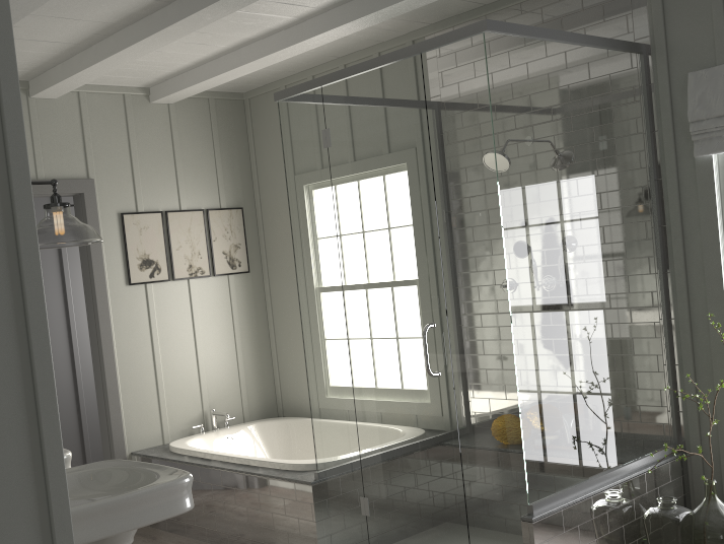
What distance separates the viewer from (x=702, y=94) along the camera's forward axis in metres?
4.16

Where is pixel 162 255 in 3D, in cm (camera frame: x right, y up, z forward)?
(-130, 11, 576)

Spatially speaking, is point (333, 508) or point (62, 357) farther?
point (62, 357)

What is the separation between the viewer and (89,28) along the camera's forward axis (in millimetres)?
4344

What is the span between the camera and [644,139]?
436 cm

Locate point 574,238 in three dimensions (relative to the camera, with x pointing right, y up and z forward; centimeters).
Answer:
(88, 14, 388)

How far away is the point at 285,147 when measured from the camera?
4345 millimetres

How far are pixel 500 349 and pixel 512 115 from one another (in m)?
0.91

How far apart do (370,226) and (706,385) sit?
1707 millimetres

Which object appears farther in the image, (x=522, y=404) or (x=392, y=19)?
(x=392, y=19)

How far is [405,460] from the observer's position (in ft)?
13.0

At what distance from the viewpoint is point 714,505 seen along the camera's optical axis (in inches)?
160

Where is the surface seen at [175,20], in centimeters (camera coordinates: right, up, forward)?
(-85, 115, 411)

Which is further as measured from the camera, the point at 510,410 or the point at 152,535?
the point at 152,535

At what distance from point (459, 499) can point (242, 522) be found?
1.48 meters

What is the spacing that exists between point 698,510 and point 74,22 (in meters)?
3.61

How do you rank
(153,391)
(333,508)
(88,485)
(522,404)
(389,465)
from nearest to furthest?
(88,485), (522,404), (389,465), (333,508), (153,391)

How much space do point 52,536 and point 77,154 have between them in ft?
11.8

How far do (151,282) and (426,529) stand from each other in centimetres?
262

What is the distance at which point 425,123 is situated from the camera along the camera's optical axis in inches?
148

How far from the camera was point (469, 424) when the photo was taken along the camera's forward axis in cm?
371

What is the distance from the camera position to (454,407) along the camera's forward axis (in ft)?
12.3

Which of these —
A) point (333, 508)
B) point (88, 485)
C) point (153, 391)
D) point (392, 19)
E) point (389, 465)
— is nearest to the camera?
point (88, 485)
